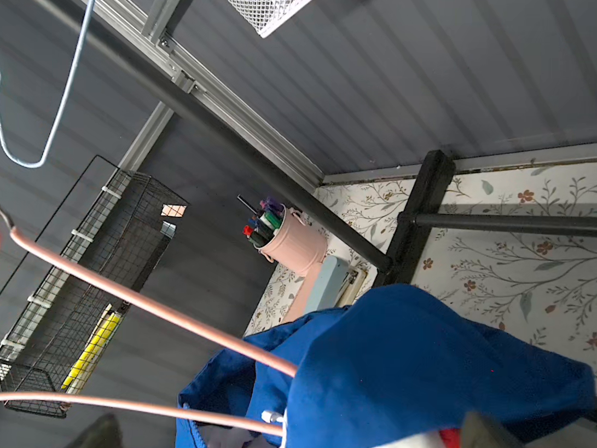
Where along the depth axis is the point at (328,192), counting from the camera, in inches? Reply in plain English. The distance between the lens and the point at (328,192) is 33.1 in.
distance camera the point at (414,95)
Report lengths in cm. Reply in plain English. Measured from the camera, the point at (414,95) is 53.9 cm away.
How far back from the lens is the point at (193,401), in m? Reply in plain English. From where the picture was taken, the point at (193,401) is about 0.311 m away.
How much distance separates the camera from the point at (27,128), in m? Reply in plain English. The point at (27,128) has a depth from the camera of 0.636 m.
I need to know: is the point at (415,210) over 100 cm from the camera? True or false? false
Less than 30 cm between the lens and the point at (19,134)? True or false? false
